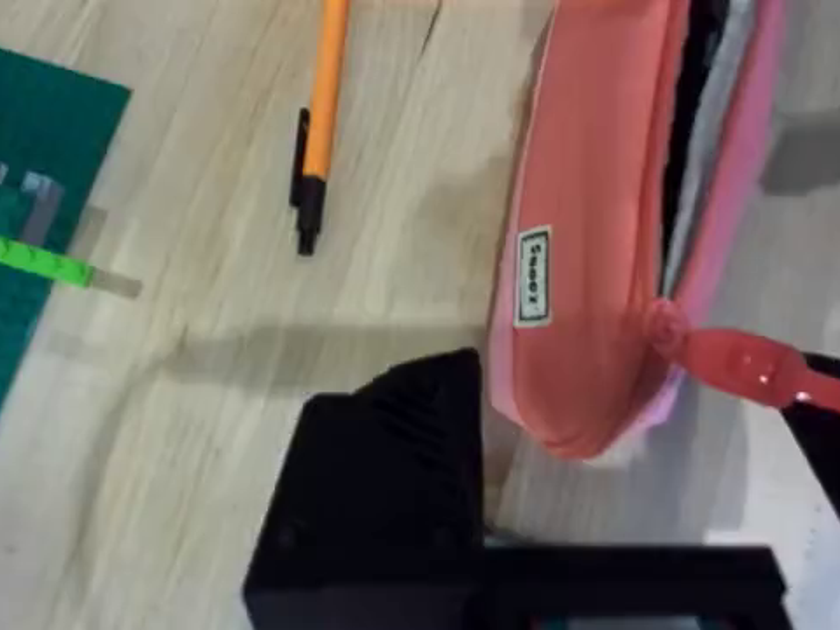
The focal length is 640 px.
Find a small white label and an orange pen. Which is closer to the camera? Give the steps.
Small white label: pixel (532, 303), depth: about 22.8 cm
Orange pen: pixel (319, 121), depth: about 27.2 cm
Comparison: 22.8 < 27.2
Answer: small white label
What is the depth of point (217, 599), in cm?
25.1
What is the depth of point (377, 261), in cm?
27.6
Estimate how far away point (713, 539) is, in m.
0.278
